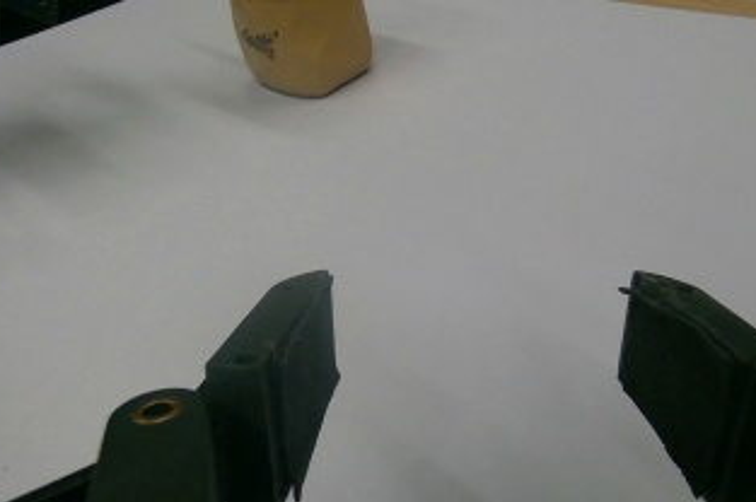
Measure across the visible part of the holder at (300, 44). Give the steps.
Actual size ≈ 7.6 cm
Edge pixels: (242, 49), (370, 49)
Size in the image = 370 - 242 = 128 px
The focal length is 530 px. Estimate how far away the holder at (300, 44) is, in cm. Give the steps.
Depth = focal length * actual size / size in the image = 530 * 7.6 / 128 = 31.5 cm
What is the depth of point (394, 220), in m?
0.228
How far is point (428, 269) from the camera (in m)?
0.206
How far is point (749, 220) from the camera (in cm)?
20.5
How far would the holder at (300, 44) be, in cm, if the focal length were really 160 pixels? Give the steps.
Depth = focal length * actual size / size in the image = 160 * 7.6 / 128 = 9.5 cm
